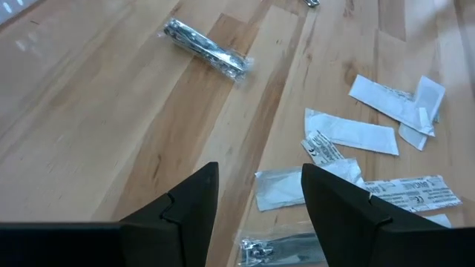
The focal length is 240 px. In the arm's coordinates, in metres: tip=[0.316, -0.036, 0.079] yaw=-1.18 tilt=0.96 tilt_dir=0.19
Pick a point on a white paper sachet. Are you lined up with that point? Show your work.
White paper sachet: at (353, 133)
Where the gripper would land, going straight down: (227, 215)
Error right in the image ≈ 0.111 m
Error up in the image ≈ 0.076 m
Image right, in the arm's axes = (cos(yaw), sin(yaw)) = (cos(-1.18), sin(-1.18)) = (0.381, -0.925)
Image up, in the arm's axes = (-sin(yaw), cos(yaw)) = (0.925, 0.381)
Move = error right × image right + error up × image up = 0.111 × (0.381, -0.925) + 0.076 × (0.925, 0.381) = (0.113, -0.074) m
New position = tip + move = (0.316, -0.036) + (0.113, -0.074) = (0.429, -0.110) m
Length of the move = √(0.113² + (-0.074)²) = 0.135 m
Lined up (within 0.02 m)? 0.135 ≥ 0.02, so no
